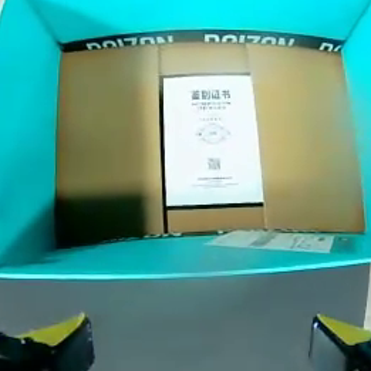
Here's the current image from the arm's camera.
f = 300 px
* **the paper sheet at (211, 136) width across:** 11.3cm
